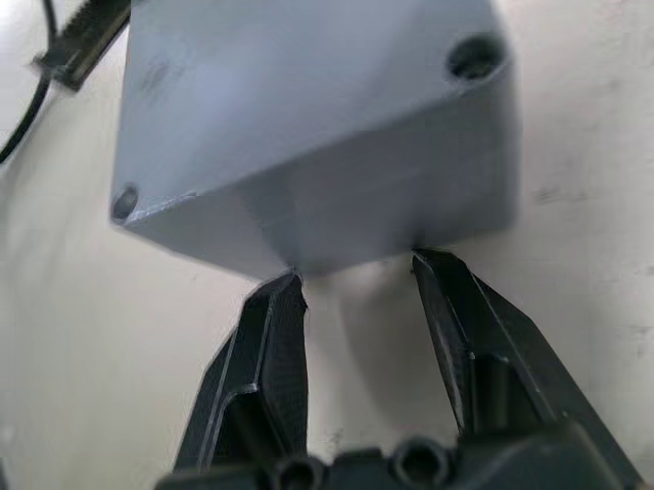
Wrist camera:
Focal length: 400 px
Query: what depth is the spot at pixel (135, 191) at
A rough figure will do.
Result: 0.07 m
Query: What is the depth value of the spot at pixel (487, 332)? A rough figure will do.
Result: 0.07 m
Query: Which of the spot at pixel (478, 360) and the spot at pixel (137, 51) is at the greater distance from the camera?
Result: the spot at pixel (137, 51)
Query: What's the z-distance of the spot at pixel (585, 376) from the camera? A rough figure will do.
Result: 0.08 m
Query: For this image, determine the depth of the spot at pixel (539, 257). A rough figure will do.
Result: 0.09 m
